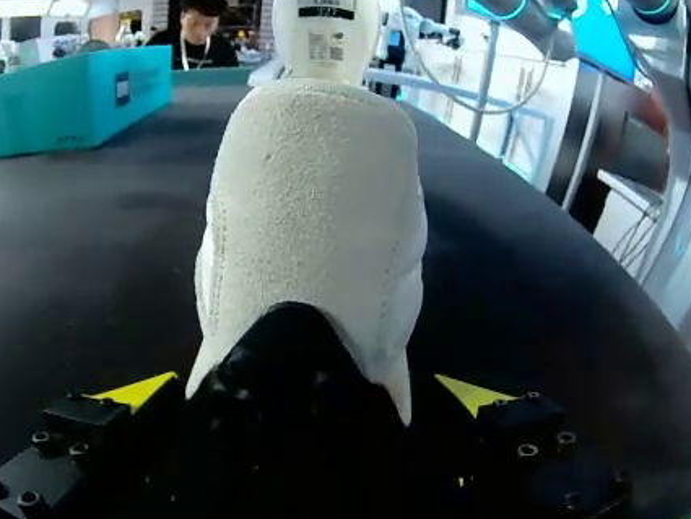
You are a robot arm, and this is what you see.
Q: How far is the surface at (451,113) located from the surface at (578,401)? Answer in cm. Round it. Reply in plain English.
A: 433 cm or so.
Q: quick q: the surface at (578,401) farther from cam than the surface at (273,243)?
A: yes
Q: For the surface at (199,171) and the surface at (473,423), which is farther from the camera? Reply in plain English.
A: The surface at (199,171) is the more distant one.
Q: Compute the depth of the surface at (451,113) in camera coordinates. Answer in cm. Round it. Reply in plain English.
A: 386 cm or so.
Q: delta depth the surface at (540,36) vs the surface at (25,293)? Answer in cm. Round it. Reply in plain English.
A: About 40 cm.
Q: Please estimate how far the surface at (199,171) lies from the surface at (273,243). Answer in cm. Round it. Reply in plain English.
A: That's roughly 31 cm.
Q: What distance is there between the surface at (473,423) and the surface at (540,36)? Answer in cm. Round it. Reply in plain English.
A: Approximately 81 cm.
